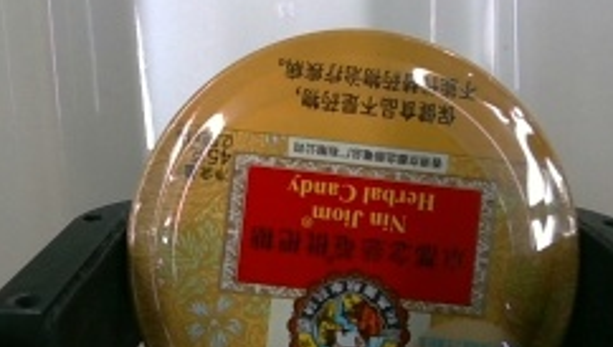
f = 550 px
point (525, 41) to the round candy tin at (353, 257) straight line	14.1 cm
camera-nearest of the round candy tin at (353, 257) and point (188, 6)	the round candy tin at (353, 257)
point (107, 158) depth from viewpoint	18.6 cm
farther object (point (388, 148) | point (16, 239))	point (16, 239)
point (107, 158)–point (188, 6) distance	5.8 cm
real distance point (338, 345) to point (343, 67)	4.1 cm
